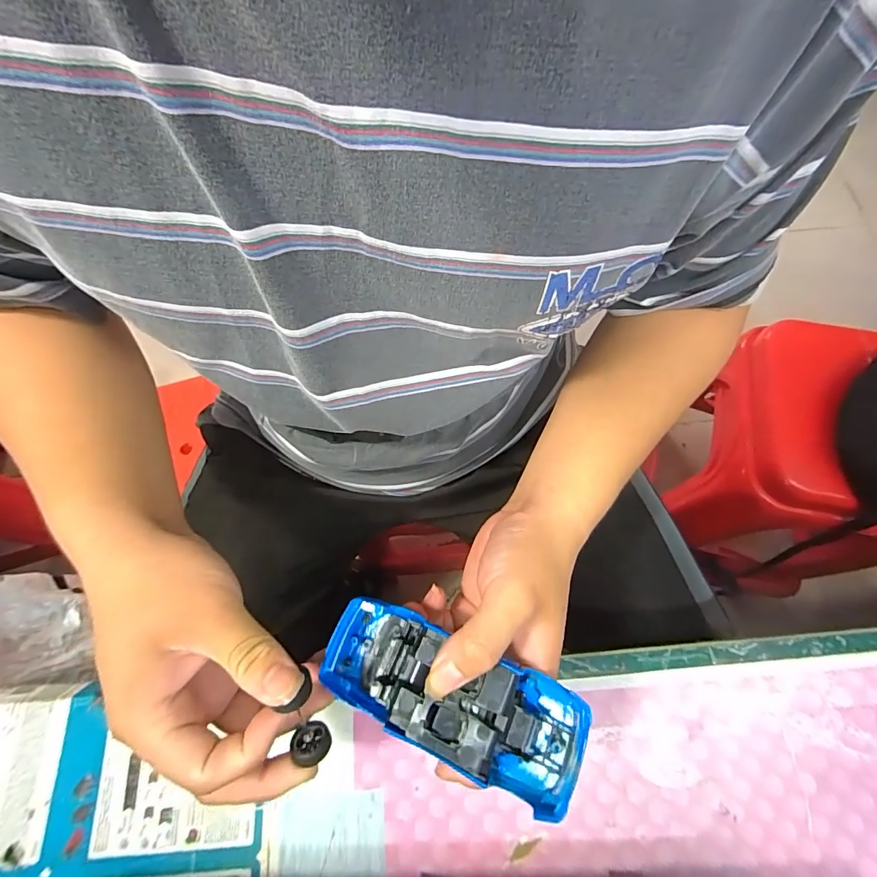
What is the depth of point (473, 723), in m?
0.21
